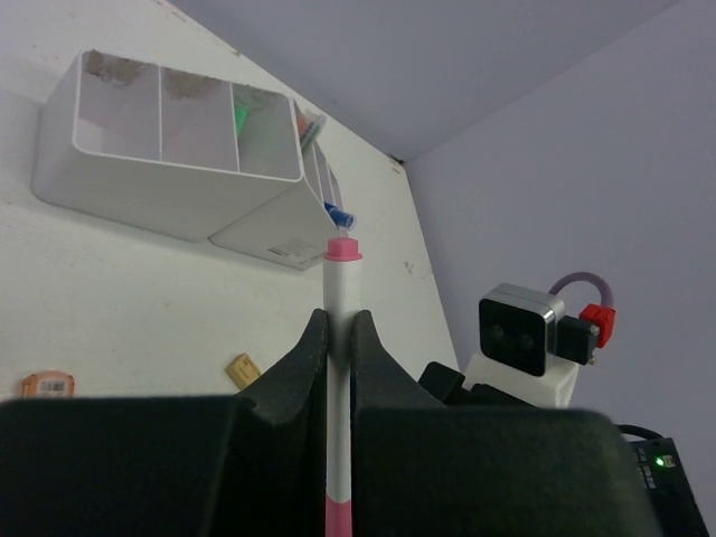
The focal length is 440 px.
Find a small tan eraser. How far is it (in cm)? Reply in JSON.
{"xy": [242, 369], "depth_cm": 39.0}
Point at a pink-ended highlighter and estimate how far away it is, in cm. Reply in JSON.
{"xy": [341, 262], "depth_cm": 13.8}
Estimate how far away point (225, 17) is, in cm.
58.1
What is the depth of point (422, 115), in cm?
84.9
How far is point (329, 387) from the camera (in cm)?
9.7
